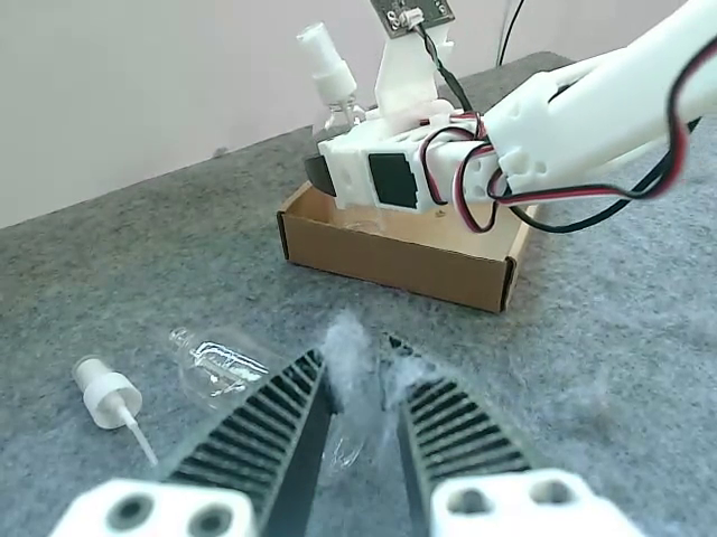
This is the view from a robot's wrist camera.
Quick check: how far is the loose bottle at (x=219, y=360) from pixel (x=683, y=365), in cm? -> 24.6 centimetres
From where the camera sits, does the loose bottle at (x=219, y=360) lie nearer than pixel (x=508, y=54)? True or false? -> true
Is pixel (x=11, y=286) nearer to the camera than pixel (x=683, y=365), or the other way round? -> pixel (x=683, y=365)
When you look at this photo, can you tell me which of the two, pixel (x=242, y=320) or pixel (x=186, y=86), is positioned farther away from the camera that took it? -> pixel (x=186, y=86)
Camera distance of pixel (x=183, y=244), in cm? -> 37.3 centimetres
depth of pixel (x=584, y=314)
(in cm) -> 29.4 centimetres
